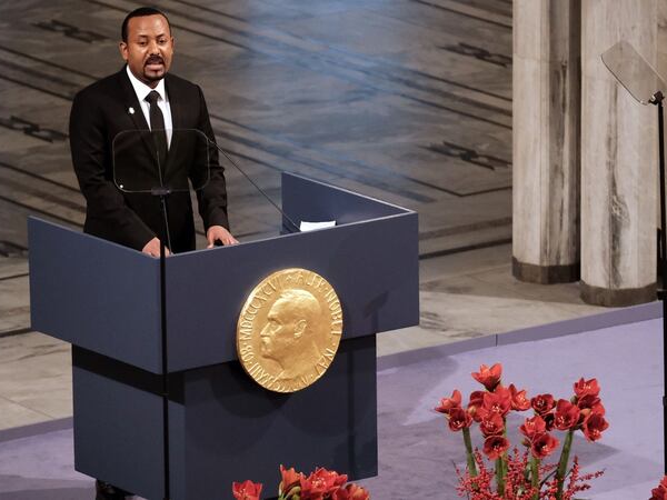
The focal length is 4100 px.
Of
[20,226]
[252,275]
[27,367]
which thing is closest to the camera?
[252,275]

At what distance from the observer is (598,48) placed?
17.9 m

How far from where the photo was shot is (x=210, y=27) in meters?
29.2

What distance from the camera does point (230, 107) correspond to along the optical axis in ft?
82.9

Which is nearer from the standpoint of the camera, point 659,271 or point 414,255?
point 414,255

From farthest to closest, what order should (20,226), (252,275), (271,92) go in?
(271,92) > (20,226) > (252,275)

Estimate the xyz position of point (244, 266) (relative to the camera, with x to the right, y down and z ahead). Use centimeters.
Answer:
(-26, 5, 1191)

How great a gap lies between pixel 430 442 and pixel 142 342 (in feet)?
11.5

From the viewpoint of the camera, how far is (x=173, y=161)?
12.8 metres

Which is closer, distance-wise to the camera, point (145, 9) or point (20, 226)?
point (145, 9)

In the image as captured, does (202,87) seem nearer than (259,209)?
No

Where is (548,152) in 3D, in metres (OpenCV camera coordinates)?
(0.98, -0.44, 18.76)

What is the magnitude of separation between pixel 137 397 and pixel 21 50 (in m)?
15.7

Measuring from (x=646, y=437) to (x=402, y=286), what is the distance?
2.73m

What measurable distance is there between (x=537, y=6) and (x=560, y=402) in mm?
9038

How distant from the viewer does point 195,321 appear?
11.8 meters

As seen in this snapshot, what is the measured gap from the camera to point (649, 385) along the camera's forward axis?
16341 millimetres

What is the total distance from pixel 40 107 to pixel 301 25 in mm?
4332

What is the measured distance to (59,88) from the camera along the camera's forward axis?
2605 cm

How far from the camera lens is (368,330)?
12.5m

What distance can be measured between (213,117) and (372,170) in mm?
2372

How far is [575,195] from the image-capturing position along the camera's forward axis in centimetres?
1900

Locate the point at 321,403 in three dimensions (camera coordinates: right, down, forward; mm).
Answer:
(-36, 471, 12555)
